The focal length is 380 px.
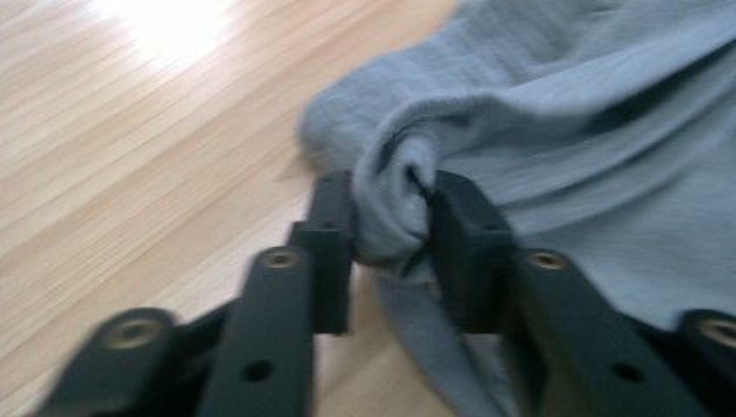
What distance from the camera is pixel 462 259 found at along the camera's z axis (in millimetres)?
83

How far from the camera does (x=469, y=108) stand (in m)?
0.14

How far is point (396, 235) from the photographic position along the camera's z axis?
10.3 centimetres

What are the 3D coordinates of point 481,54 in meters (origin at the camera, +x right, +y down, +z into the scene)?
(0.055, -0.074, 0.181)

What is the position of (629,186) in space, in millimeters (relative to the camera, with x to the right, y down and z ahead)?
(111, -9, 159)

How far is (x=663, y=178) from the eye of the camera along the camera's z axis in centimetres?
16.0

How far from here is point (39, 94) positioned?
0.585ft

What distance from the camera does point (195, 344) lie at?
0.07m

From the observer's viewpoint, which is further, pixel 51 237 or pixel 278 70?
pixel 278 70

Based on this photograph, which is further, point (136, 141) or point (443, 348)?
point (136, 141)

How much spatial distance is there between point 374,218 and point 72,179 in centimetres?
14.4

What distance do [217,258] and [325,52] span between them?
0.386 ft

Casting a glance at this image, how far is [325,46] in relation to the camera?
0.654 ft

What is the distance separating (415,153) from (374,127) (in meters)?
0.04

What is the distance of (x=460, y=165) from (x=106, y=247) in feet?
0.49

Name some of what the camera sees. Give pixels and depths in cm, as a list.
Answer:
- garment (565, 105): 14.6 cm

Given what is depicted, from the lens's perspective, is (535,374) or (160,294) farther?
(160,294)

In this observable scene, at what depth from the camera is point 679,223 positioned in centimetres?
15.7
